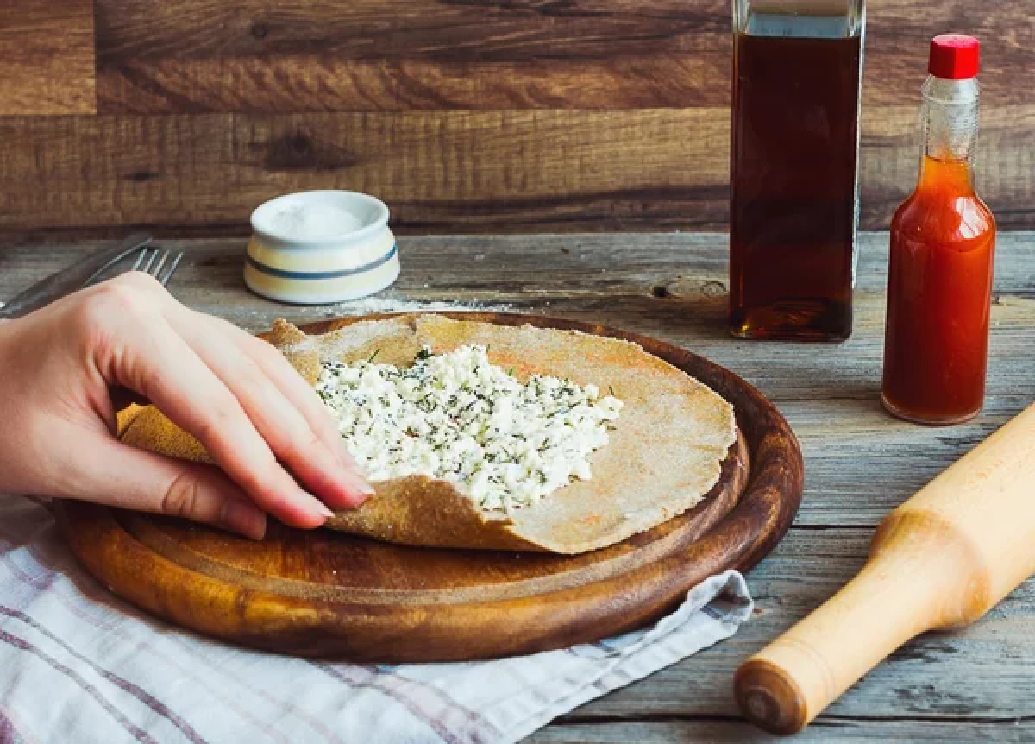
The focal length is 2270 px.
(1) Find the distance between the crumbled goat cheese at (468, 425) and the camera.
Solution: About 82.7cm.
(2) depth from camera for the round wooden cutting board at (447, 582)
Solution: About 75.5cm.
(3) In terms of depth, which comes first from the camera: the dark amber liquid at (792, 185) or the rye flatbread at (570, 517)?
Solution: The rye flatbread.
